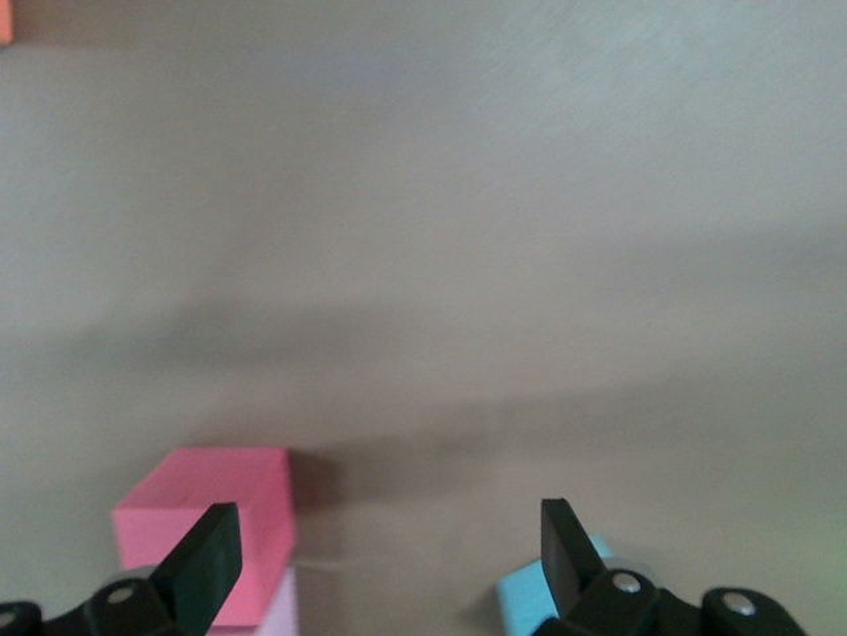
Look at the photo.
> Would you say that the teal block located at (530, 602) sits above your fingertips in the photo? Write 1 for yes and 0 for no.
0
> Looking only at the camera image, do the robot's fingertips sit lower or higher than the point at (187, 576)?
higher
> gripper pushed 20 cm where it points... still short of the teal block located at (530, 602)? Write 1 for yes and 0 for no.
0
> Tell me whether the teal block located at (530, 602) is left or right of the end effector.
right
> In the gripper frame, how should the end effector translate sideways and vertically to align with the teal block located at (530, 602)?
right by 6.8 cm, then down by 10.7 cm
